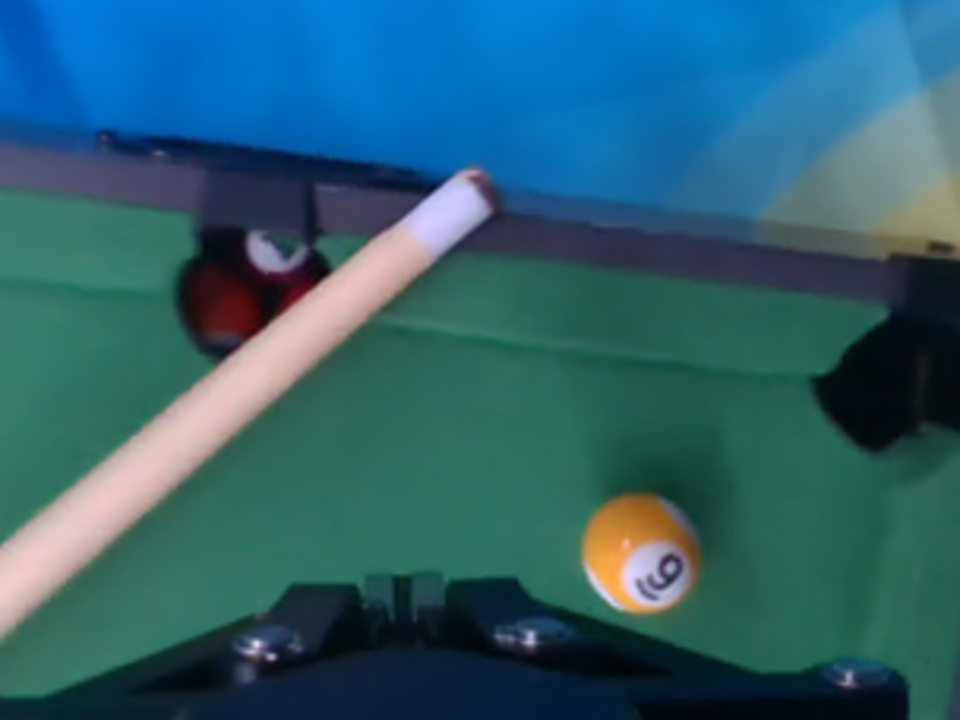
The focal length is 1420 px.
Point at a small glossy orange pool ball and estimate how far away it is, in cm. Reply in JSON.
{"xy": [642, 541], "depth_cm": 30.4}
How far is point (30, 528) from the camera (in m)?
0.295
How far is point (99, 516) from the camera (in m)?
0.292
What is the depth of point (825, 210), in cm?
37.7
